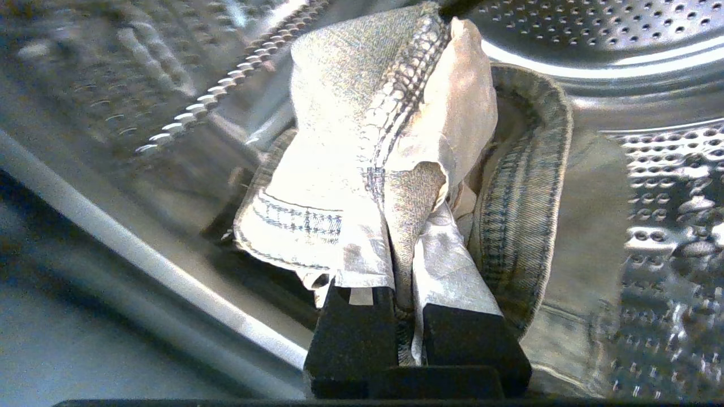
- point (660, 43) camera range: 38.2 centimetres
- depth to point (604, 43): 40.3 centimetres
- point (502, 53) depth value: 44.9 centimetres
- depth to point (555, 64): 43.0 centimetres
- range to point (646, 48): 38.9 centimetres
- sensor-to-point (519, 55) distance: 44.3 centimetres
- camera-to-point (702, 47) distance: 36.6 centimetres
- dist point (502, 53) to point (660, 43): 15.9 centimetres
